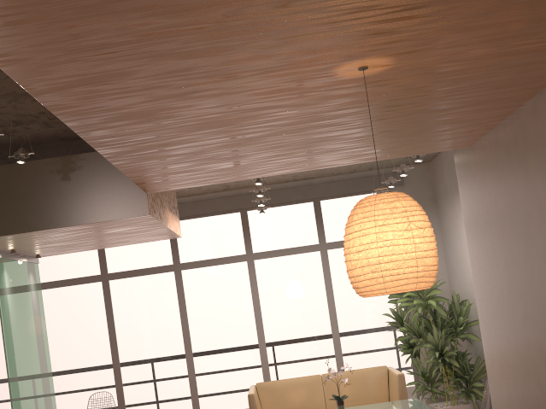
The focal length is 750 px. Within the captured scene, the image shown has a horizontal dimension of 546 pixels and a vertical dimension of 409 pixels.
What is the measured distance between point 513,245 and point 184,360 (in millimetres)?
6024

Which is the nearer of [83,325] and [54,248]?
[54,248]

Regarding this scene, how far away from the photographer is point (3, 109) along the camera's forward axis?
17.5 feet

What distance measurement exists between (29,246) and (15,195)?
3.40ft

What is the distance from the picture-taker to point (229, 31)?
9.18ft

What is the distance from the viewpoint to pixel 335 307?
10312 millimetres

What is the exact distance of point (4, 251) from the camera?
709 cm

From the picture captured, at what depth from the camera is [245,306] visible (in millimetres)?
10319

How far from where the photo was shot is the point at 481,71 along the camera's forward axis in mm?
3872

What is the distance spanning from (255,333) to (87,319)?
2.35 metres

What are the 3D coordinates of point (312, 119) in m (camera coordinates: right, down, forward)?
(0.22, -0.48, 4.37)

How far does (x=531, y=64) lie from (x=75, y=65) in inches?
89.4

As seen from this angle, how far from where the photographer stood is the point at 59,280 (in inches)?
408

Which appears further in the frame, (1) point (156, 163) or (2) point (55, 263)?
(2) point (55, 263)

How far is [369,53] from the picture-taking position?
3.31 metres

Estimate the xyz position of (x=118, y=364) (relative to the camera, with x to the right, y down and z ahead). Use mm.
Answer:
(-2138, 2203, 10204)

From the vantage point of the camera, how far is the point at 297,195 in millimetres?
10471

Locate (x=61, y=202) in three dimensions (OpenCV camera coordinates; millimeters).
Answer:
(-1711, -13, 6056)

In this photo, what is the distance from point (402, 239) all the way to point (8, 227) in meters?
3.89

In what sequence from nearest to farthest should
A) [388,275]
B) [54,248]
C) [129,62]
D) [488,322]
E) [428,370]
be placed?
1. [129,62]
2. [388,275]
3. [488,322]
4. [54,248]
5. [428,370]

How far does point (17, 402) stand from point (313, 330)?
14.9 feet

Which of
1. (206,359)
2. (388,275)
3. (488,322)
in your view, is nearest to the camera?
(388,275)

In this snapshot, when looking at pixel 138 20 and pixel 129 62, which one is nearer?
pixel 138 20
